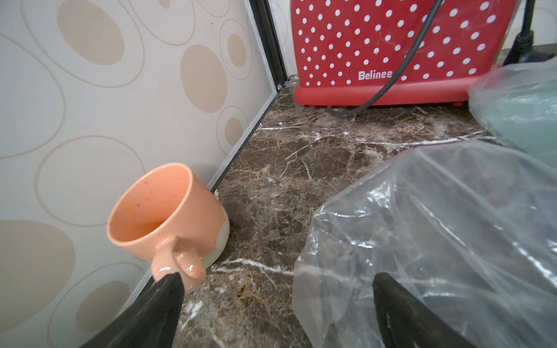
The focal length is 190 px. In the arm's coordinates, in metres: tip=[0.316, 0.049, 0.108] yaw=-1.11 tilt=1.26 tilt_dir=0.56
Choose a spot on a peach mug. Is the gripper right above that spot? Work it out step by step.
Peach mug: pixel (169, 224)
Where the gripper would land: (311, 324)
Error right in the image: about -0.096 m
Error up in the image: about 0.056 m
Image right, in the arm's axes = (cos(yaw), sin(yaw)) = (cos(-1.11), sin(-1.11)) = (0.445, -0.896)
Image up, in the arm's axes = (-sin(yaw), cos(yaw)) = (0.896, 0.445)
Move = error right * image right + error up * image up = -0.096 * (0.445, -0.896) + 0.056 * (0.896, 0.445) = (0.007, 0.111) m
Goal = tip + move = (0.316, 0.049) + (0.007, 0.111) = (0.323, 0.160) m
Length of the move = sqrt(0.007^2 + 0.111^2) = 0.111 m
Lined up (within 0.02 m)? 0.111 >= 0.02, so no
